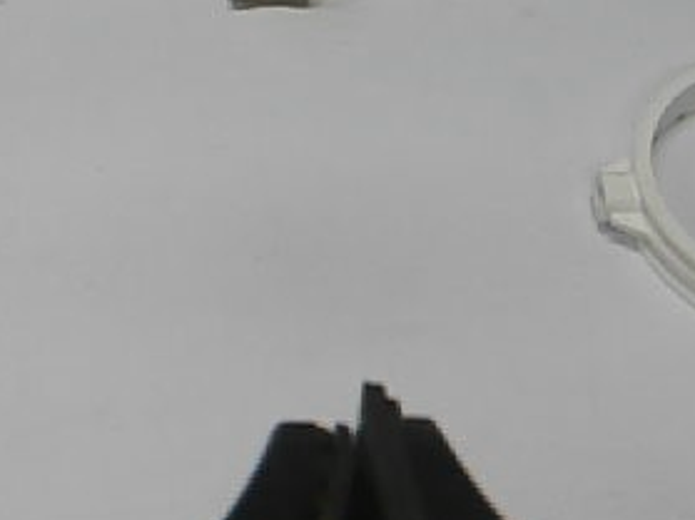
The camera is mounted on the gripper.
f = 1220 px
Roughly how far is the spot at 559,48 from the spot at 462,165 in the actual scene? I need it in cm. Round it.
Roughly 8 cm in a straight line.
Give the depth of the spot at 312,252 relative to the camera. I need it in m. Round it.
Depth: 0.42 m.
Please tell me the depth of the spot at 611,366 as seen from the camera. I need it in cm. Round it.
40 cm or so.
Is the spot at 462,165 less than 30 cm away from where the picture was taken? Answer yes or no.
No
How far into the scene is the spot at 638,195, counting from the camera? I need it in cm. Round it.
The camera is 42 cm from the spot at 638,195.
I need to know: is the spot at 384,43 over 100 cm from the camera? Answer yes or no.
No
